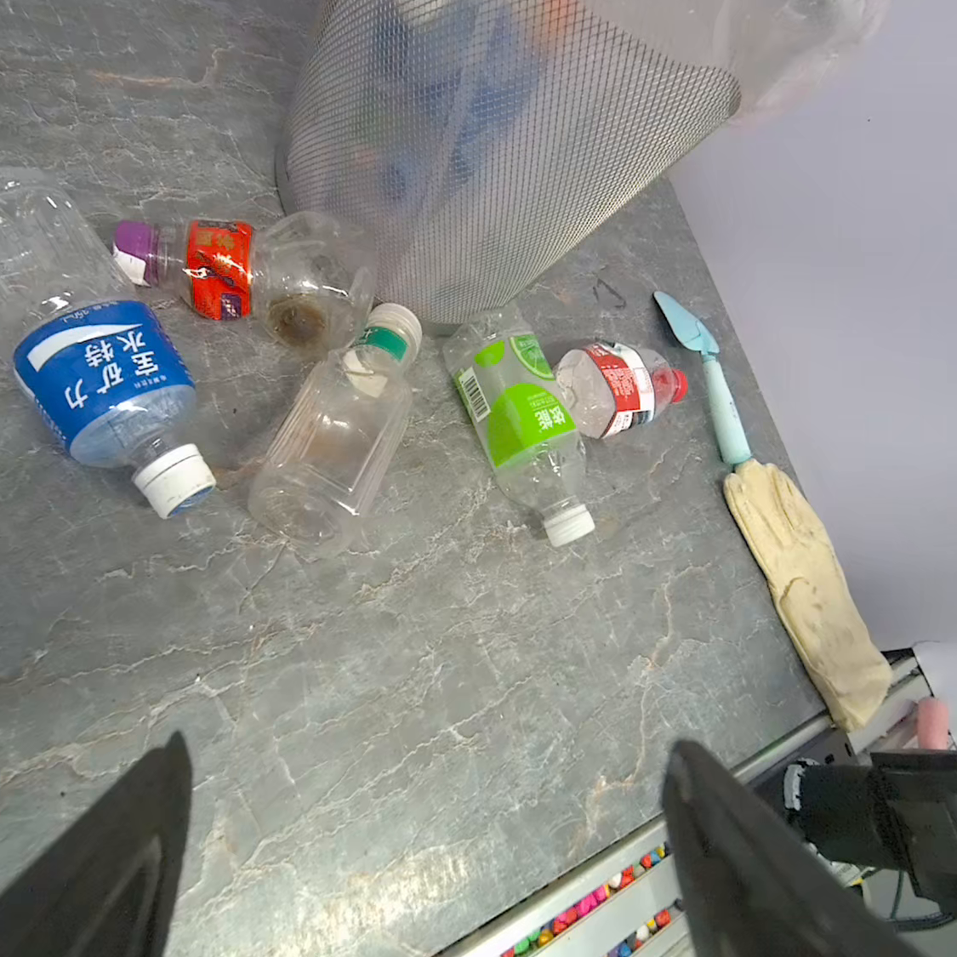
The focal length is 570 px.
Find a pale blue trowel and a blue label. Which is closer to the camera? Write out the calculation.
Pale blue trowel: at (694, 337), depth ≈ 60.9 cm
Blue label: at (93, 358), depth ≈ 25.1 cm
Depths: 25.1 < 60.9
Closer: blue label
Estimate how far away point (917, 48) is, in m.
0.627
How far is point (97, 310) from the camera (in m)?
0.259
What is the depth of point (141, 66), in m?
0.399
